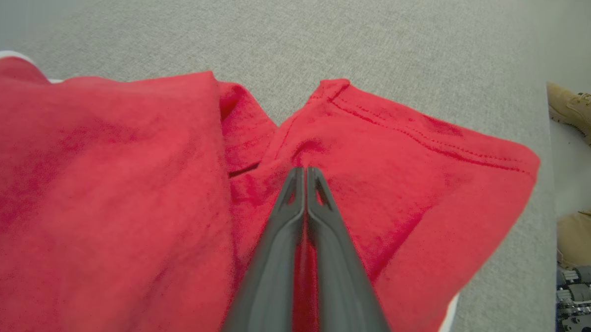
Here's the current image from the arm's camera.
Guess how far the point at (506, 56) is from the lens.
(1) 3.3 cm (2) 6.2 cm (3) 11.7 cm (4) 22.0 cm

4

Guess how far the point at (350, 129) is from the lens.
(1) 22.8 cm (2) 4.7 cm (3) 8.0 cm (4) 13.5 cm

4

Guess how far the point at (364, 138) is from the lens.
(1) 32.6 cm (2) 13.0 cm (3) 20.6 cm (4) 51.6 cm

2

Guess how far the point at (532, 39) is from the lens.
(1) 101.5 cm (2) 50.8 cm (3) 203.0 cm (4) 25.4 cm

4

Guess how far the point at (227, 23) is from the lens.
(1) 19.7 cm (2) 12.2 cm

1

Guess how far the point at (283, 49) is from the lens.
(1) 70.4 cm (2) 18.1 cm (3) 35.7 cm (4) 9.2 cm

2

